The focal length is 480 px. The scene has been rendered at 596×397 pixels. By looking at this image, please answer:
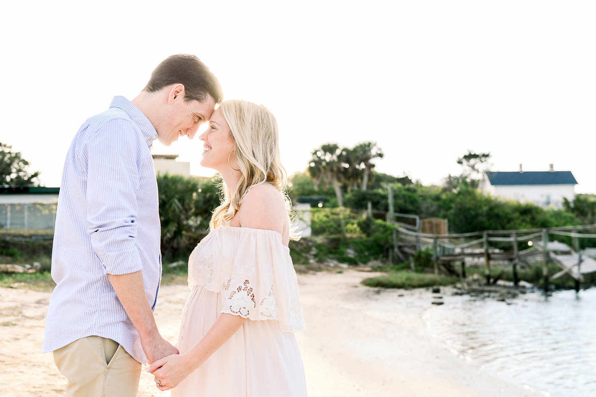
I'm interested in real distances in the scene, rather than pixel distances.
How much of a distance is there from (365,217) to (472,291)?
9.63m

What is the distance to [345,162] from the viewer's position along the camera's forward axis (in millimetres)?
38562

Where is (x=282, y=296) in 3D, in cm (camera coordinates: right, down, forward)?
(-7, 41, 198)

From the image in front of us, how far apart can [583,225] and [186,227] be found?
25768mm

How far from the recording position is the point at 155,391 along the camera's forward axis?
173 inches

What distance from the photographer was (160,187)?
16.2 metres

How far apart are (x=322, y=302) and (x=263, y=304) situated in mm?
10394

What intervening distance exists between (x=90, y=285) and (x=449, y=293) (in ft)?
48.9

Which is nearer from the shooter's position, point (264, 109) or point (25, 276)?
point (264, 109)

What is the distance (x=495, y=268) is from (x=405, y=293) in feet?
24.6

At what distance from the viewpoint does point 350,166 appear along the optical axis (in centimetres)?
3853

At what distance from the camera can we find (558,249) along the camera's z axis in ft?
60.1

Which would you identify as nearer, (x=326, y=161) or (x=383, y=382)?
(x=383, y=382)

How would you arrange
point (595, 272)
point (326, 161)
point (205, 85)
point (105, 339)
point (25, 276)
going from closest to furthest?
point (105, 339), point (205, 85), point (25, 276), point (595, 272), point (326, 161)

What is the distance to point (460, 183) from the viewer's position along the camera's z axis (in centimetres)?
3506

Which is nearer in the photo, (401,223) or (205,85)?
(205,85)

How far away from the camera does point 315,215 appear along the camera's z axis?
24891mm

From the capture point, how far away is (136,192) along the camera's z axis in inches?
66.6

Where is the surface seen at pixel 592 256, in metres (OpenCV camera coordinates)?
(11.47, 2.28, 18.55)

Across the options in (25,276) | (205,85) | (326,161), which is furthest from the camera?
(326,161)

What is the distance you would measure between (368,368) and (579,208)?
1273 inches

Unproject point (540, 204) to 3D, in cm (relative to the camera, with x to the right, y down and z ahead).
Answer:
(2122, 49, 4162)

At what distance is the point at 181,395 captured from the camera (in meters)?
2.05
